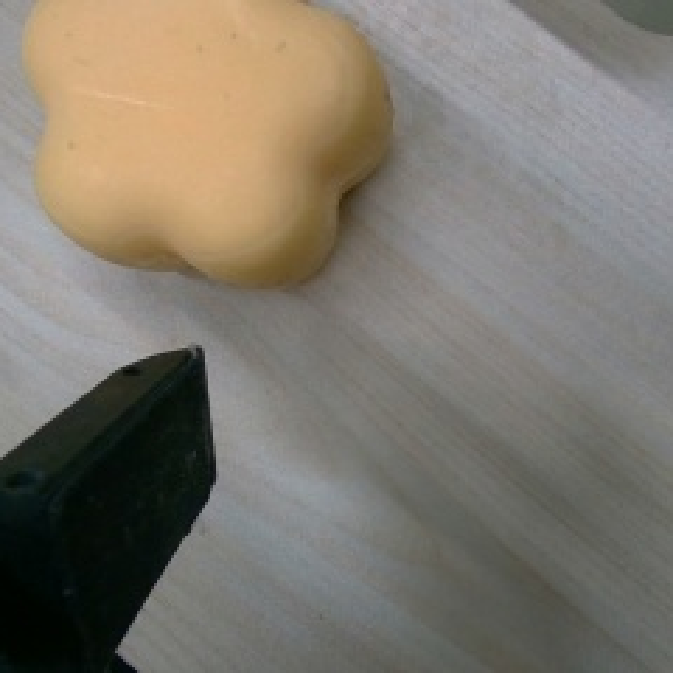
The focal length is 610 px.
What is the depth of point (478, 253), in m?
0.133
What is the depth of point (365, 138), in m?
0.109
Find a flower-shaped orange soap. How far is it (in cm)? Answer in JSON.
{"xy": [206, 136], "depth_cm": 10.0}
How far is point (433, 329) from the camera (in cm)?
13.3
